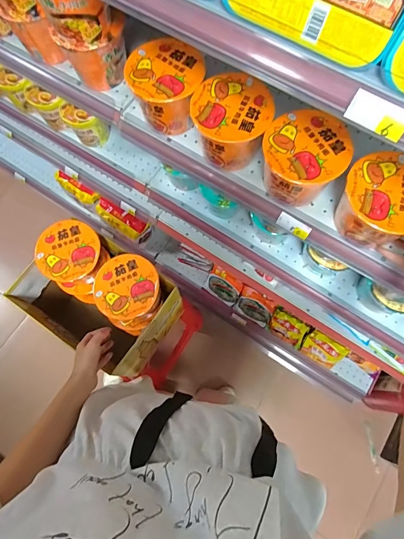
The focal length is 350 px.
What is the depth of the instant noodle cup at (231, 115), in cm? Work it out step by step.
Opposite edges: (231, 72), (231, 170)
Actual size ≈ 17.1 cm
Size in the image = 170 - 72 = 98 px
Depth = focal length * actual size / size in the image = 350 * 17.1 / 98 = 61.1 cm
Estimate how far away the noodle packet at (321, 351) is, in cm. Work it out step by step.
Opposite edges: (304, 337), (341, 360)
Actual size ≈ 14.7 cm
Size in the image = sqrt((341 - 304)^2 + (360 - 337)^2) = 44 px
Depth = focal length * actual size / size in the image = 350 * 14.7 / 44 = 116.9 cm
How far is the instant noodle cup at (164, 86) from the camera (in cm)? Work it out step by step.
Opposite edges: (166, 37), (166, 135)
Actual size ≈ 17.8 cm
Size in the image = 135 - 37 = 98 px
Depth = focal length * actual size / size in the image = 350 * 17.8 / 98 = 63.6 cm
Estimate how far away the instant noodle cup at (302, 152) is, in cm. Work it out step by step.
Opposite edges: (305, 108), (305, 205)
Actual size ≈ 16.1 cm
Size in the image = 205 - 108 = 97 px
Depth = focal length * actual size / size in the image = 350 * 16.1 / 97 = 58.1 cm
